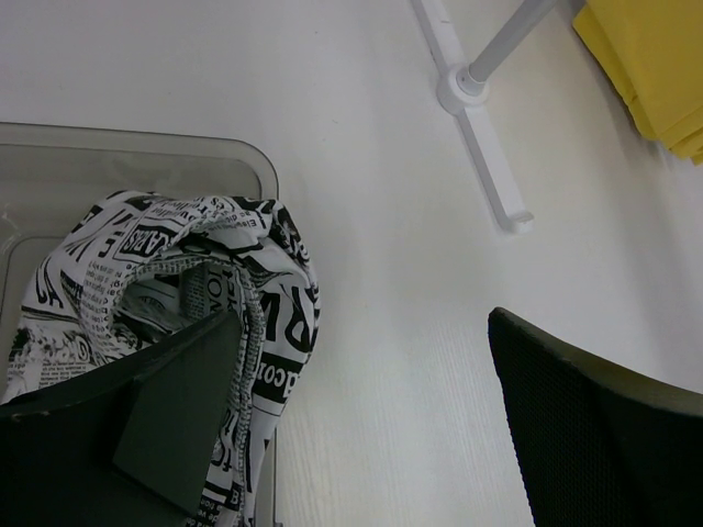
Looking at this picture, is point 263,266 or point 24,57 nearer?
point 263,266

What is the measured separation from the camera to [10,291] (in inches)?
15.04

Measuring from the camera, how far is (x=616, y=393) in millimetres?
76

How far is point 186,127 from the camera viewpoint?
17.58 inches

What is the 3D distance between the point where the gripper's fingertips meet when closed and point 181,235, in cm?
13.8

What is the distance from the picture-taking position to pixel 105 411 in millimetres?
75

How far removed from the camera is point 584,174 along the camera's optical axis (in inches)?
21.17

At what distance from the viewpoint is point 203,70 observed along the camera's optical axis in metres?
0.46

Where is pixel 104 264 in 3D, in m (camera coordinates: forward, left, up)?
(0.246, 0.146, 0.000)

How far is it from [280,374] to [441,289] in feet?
0.72

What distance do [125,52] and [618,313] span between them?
627 mm

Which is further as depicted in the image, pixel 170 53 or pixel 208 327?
pixel 170 53

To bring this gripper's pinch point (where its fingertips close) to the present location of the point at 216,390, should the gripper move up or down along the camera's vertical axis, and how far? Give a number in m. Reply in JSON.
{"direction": "down", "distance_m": 0.019}

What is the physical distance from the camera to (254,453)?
311 mm

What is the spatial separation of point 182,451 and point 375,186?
39.8 centimetres

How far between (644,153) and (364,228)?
15.90 inches

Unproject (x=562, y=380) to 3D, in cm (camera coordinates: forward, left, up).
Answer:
(9.3, -4.5, -2.5)

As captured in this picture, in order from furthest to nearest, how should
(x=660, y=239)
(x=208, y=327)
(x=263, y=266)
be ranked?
(x=660, y=239) > (x=263, y=266) > (x=208, y=327)

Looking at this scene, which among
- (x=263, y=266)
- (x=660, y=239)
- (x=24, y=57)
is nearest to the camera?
(x=263, y=266)

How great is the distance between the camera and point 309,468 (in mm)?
402

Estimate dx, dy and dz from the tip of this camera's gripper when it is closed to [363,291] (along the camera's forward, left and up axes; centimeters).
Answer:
(29.9, -0.5, -0.9)

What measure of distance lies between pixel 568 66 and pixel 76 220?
2.023ft

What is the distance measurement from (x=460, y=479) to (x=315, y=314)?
0.26m

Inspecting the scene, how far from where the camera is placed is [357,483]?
40.8 centimetres

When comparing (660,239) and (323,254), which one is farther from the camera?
(660,239)

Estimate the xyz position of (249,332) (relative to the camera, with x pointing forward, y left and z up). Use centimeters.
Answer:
(33.3, 8.3, -5.3)

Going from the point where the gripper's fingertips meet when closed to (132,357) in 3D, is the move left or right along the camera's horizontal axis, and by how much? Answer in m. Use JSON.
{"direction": "left", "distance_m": 0.055}
